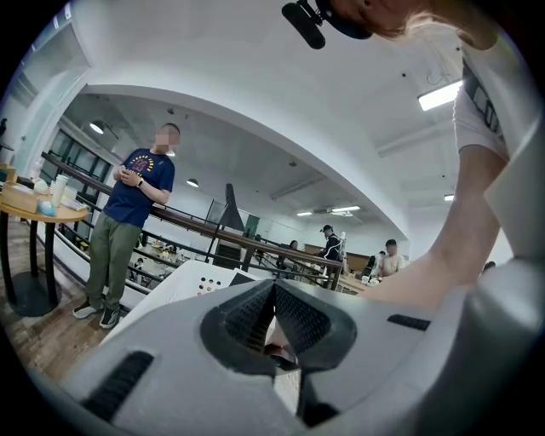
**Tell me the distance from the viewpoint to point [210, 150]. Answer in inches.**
153.7 in

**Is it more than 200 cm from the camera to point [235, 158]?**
yes

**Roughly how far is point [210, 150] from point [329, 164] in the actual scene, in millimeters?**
4060 mm

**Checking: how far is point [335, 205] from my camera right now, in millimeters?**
5465 mm

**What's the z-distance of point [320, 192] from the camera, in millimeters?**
4917 mm

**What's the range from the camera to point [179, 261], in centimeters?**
639.3 cm

